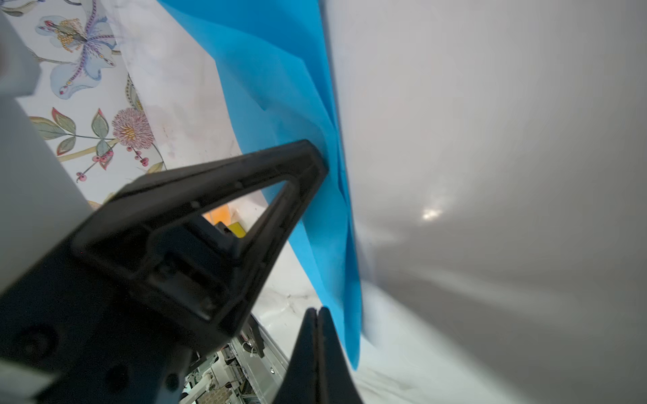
The camera depth at the spot at (71,37) is 46.2 cm.
The spot at (350,75) lies at roughly 7.0 cm from the camera.
Relative to the camera, the spot at (224,340) sits at a depth of 9.2 cm.
